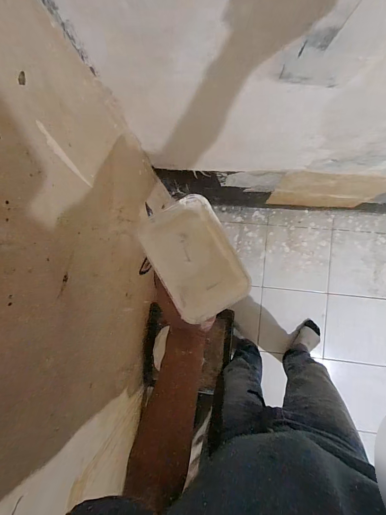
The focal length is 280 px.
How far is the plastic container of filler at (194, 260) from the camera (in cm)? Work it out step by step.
Edge pixels: (167, 207), (222, 311)
True size ≈ 18.1 cm
Apparent size = sqrt((222 - 167)^2 + (311 - 207)^2) = 118 px
Distance = focal length * true size / apparent size = 280 * 18.1 / 118 = 42.9 cm
